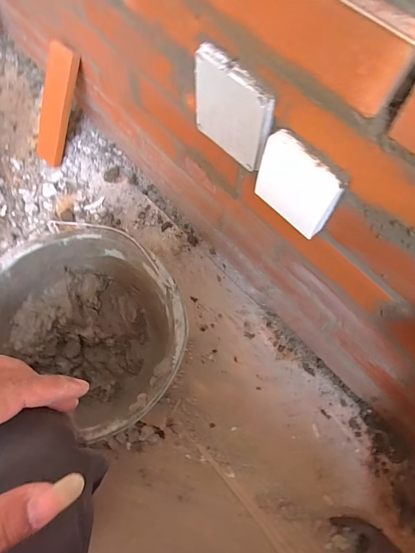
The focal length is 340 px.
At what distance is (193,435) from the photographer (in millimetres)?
554

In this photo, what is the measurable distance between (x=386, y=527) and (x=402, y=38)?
2.014ft

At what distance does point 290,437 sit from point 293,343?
154 mm

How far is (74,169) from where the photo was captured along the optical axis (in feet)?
2.48

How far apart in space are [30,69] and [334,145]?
3.022 feet

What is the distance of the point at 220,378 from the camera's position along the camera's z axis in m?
0.59

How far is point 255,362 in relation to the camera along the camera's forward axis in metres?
0.60

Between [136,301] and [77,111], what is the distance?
55.8 cm

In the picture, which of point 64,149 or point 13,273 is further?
point 64,149

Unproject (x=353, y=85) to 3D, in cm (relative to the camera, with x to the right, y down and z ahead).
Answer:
(10.8, -14.2, 25.5)

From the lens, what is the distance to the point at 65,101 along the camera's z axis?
2.201 feet

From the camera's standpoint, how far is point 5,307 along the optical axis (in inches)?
18.50

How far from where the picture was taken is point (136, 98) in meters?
0.55

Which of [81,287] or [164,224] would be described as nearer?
[81,287]

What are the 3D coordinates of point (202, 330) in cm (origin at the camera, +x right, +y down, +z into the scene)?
(-0.9, 9.8, 62.5)

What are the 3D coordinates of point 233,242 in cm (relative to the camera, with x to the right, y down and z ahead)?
(4.6, -6.0, 61.2)

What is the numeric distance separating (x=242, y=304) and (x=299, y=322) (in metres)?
0.11

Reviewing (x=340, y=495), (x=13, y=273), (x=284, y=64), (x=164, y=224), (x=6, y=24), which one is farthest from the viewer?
(x=6, y=24)

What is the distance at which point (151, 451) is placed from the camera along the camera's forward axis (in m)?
0.54

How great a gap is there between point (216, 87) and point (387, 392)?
1.548ft

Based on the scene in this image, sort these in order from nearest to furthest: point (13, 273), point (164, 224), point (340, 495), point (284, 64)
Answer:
point (284, 64), point (13, 273), point (340, 495), point (164, 224)

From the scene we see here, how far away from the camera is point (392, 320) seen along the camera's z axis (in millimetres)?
389

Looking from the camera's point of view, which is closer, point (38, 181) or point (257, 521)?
point (257, 521)
